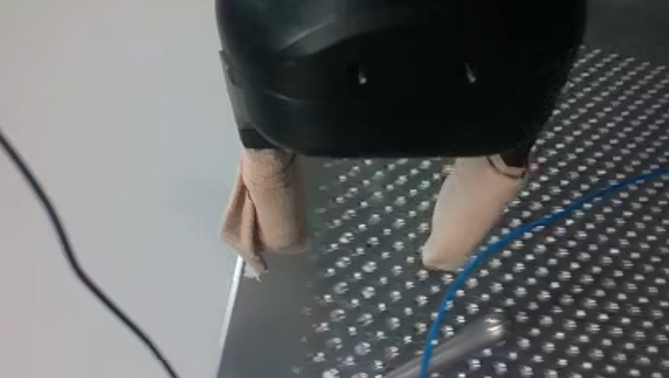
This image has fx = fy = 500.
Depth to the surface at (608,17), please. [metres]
0.575 metres.
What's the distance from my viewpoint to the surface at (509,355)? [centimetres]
36.0 centimetres.
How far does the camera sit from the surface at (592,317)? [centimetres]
38.8 centimetres.
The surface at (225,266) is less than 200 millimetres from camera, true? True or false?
False.
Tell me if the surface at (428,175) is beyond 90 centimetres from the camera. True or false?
False.
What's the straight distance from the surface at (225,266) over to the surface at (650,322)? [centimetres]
33.7 centimetres.
